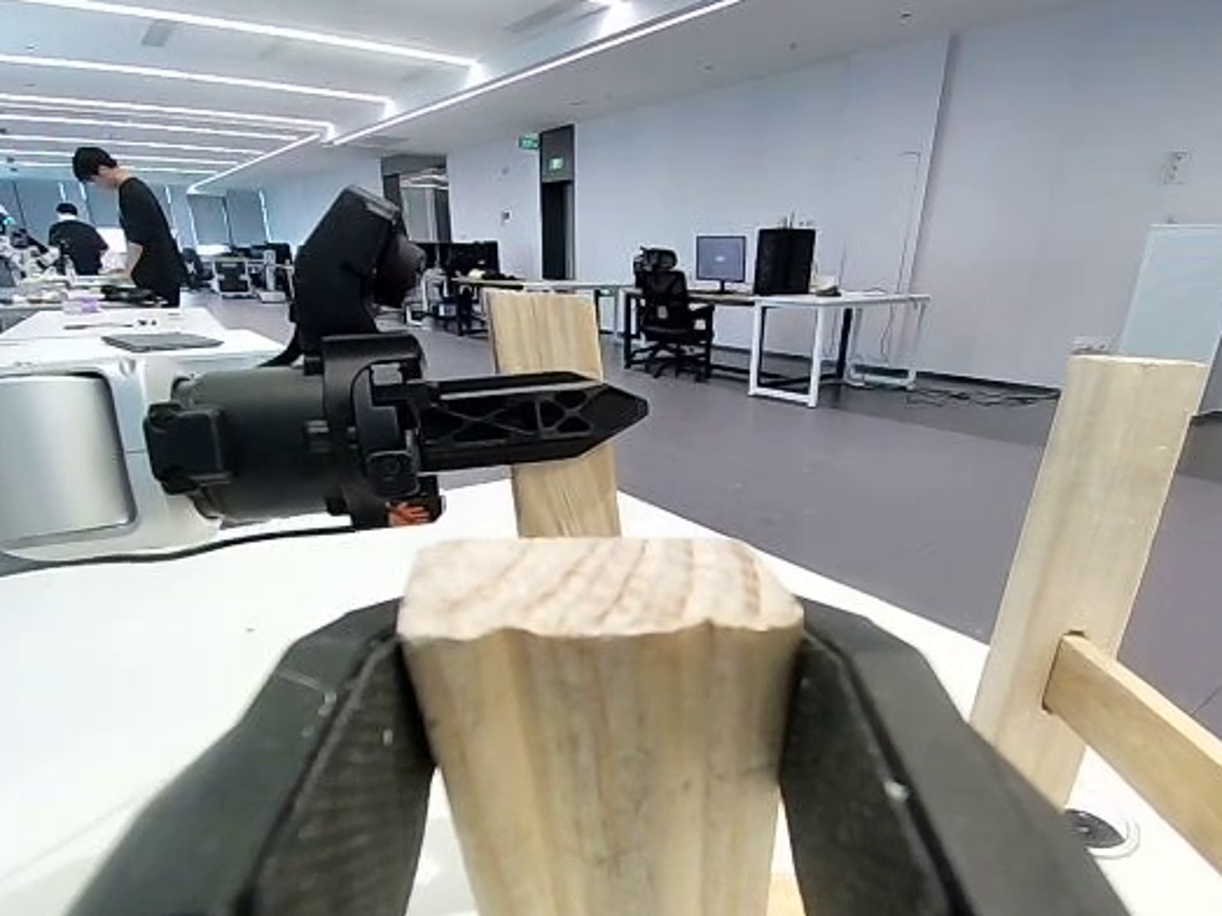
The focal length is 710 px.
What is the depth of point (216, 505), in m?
0.233
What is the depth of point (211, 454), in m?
0.225
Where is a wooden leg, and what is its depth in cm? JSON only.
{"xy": [603, 678], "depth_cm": 7.8}
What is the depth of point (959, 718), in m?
0.066
